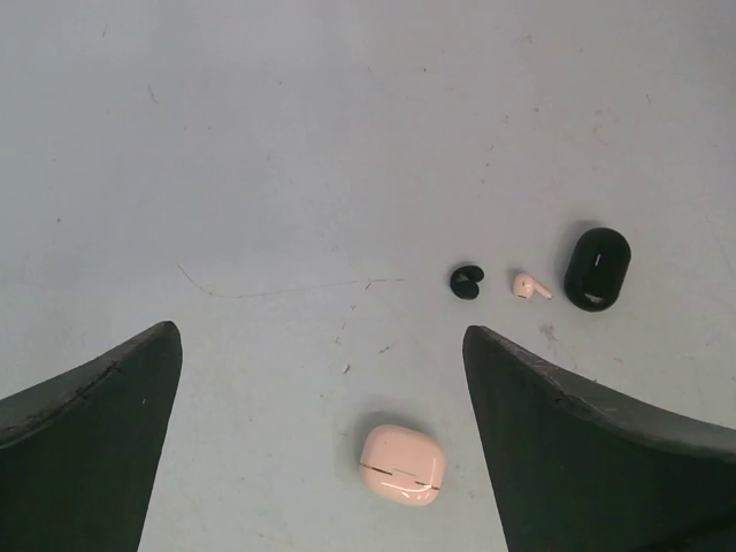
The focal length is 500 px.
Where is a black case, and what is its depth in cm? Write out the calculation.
Position in the image: (598, 269)
Opposite edges: (583, 310), (610, 229)
Span in the image = sqrt((610 - 583)^2 + (310 - 229)^2) = 85 px
Actual span ≈ 6.5 cm
Depth = focal length * actual span / span in the image = 500 * 6.5 / 85 = 38.2 cm
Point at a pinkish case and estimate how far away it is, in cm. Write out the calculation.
Position in the image: (400, 464)
Opposite edges: (361, 452), (442, 477)
Span in the image = sqrt((442 - 361)^2 + (477 - 452)^2) = 85 px
Actual span ≈ 5.4 cm
Depth = focal length * actual span / span in the image = 500 * 5.4 / 85 = 31.8 cm
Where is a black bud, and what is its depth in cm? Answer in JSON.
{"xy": [466, 282], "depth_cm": 36.1}
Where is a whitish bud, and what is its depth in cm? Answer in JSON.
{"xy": [530, 288], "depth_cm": 36.5}
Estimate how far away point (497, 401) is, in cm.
11.8
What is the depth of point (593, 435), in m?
0.076
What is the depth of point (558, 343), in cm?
36.3
